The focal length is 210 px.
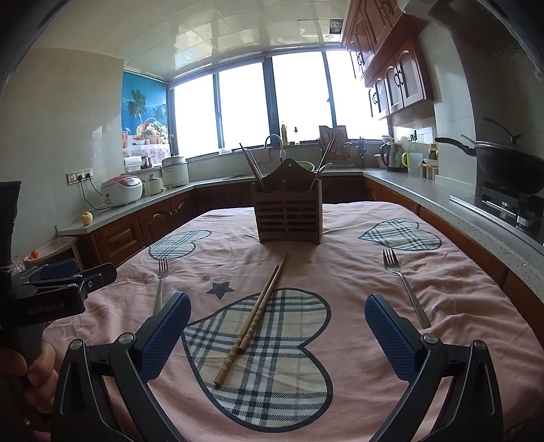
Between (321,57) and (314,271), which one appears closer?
(314,271)

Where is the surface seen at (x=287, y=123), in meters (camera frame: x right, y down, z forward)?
(0.109, -1.109, 1.919)

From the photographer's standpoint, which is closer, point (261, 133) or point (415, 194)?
point (415, 194)

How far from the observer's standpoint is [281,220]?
1.415 feet

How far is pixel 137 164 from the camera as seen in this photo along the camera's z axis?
1538mm

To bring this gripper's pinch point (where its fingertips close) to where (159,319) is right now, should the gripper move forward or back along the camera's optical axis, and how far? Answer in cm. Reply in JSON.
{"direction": "back", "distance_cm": 4.8}

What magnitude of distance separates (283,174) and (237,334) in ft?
1.147

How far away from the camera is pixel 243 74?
70.88 inches

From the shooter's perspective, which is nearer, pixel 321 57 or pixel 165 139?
pixel 321 57

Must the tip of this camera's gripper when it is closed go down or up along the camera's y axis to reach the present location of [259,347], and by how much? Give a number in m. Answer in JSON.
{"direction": "down", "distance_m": 0.082}

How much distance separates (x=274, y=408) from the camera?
0.125m

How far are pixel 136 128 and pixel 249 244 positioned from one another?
80.65 inches

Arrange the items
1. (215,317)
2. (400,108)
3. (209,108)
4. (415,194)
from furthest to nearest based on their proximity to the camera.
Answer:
(209,108) → (400,108) → (415,194) → (215,317)

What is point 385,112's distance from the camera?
1258 mm

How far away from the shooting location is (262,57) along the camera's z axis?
167.5cm

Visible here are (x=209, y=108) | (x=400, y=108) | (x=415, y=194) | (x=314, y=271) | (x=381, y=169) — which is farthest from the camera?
(x=209, y=108)

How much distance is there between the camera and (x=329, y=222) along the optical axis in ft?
1.744

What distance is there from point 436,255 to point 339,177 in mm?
1211

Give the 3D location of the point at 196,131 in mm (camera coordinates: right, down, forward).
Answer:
(-928, -1186, 2107)

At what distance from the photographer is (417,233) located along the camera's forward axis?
0.385 m

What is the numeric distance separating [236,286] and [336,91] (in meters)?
2.188

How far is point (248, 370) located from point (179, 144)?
261.7 cm

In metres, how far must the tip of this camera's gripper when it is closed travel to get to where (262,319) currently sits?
0.126

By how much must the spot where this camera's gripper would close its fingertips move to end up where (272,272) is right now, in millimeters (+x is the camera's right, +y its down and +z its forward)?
(-7, 26, 194)

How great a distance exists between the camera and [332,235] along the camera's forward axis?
1.497 ft

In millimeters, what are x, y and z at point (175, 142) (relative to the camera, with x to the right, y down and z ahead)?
(-1215, -1089, 2157)

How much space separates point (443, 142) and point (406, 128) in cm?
121.7
